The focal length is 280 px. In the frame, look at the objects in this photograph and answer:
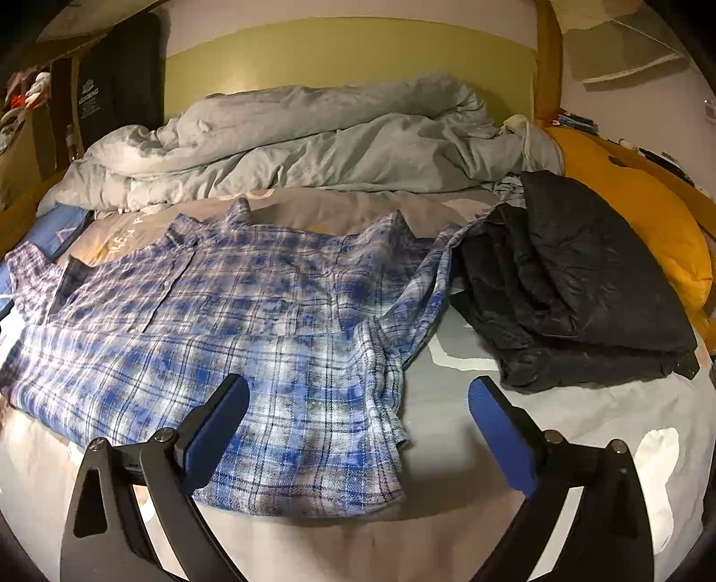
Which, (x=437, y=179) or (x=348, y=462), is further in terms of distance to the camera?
(x=437, y=179)

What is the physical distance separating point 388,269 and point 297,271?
0.12 m

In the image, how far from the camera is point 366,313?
0.29m

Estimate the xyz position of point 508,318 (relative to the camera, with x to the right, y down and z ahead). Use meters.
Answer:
(0.129, 0.016, 0.210)

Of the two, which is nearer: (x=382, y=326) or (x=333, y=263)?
(x=382, y=326)

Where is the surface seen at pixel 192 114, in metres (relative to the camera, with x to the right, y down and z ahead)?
(-0.447, -0.501, 0.524)

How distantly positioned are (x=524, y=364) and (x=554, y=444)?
14.7cm

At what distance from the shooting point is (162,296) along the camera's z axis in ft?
1.06

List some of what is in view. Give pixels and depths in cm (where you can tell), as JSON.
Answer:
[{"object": "rumpled grey duvet", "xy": [313, 134], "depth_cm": 57.3}, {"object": "blue plaid shirt", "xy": [251, 331]}, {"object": "black folded garment", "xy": [577, 281], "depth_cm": 17.7}]

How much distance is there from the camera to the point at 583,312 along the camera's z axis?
6.64 inches

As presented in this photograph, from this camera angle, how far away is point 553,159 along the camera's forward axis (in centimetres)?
50.7

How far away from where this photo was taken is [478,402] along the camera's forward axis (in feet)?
0.34

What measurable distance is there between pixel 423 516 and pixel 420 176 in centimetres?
61.0

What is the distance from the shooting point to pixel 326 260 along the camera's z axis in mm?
372

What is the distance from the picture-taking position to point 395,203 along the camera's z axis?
521mm

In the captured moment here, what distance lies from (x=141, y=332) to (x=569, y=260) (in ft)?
1.54

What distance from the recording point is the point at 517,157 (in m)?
0.56

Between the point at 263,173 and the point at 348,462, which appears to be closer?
the point at 348,462
